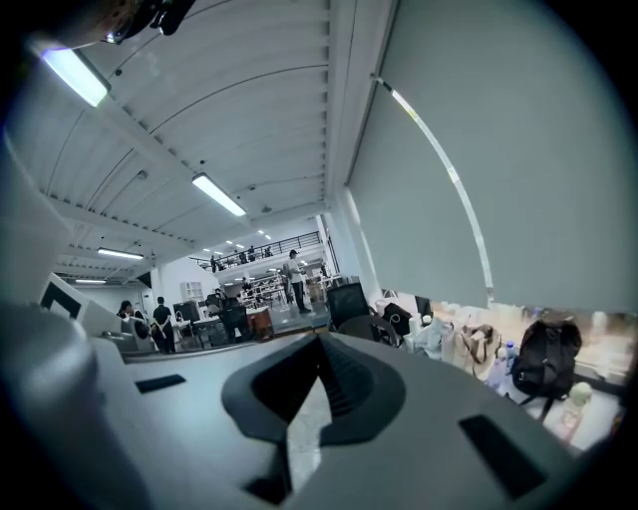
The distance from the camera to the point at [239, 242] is 4.494 m.
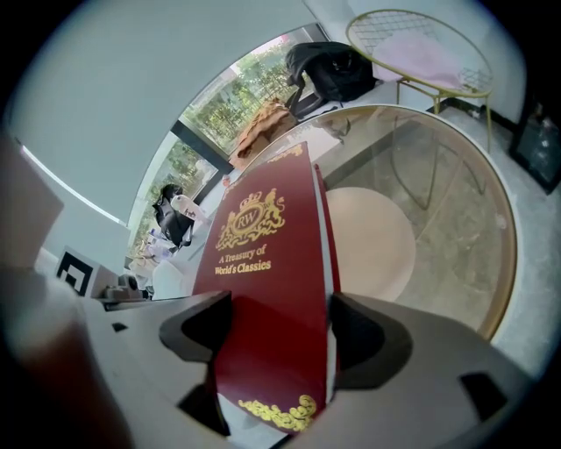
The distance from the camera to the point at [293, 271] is 0.101 m.
